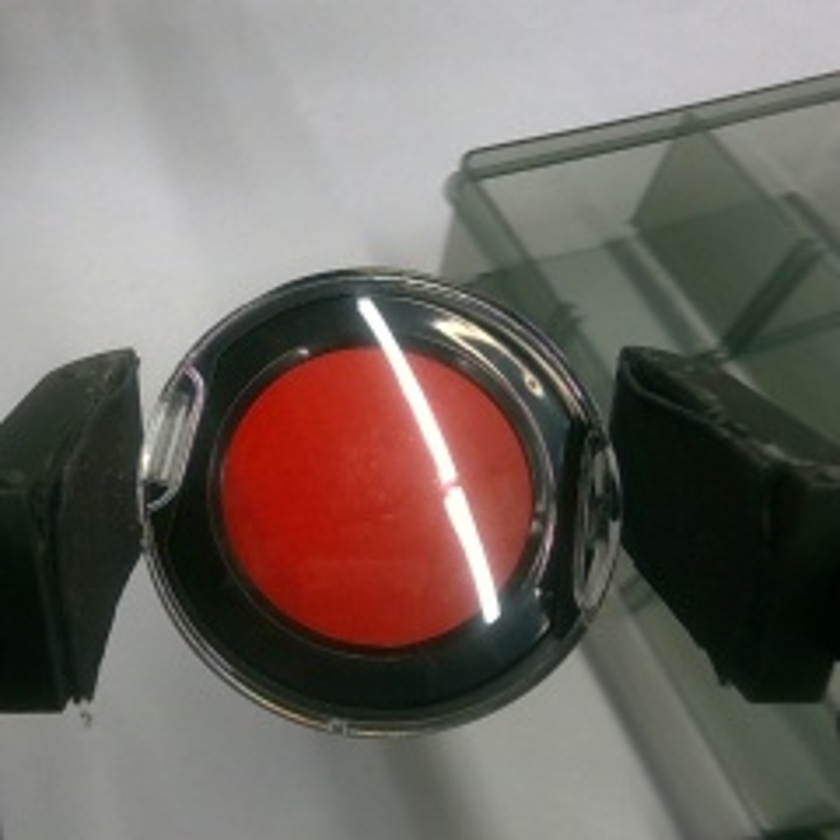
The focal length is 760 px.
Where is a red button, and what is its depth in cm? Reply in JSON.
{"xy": [379, 568], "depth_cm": 9.0}
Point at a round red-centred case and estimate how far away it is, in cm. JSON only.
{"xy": [379, 498], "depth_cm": 9.1}
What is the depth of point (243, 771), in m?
0.141
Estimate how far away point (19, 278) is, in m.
0.204
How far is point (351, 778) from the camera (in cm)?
14.1
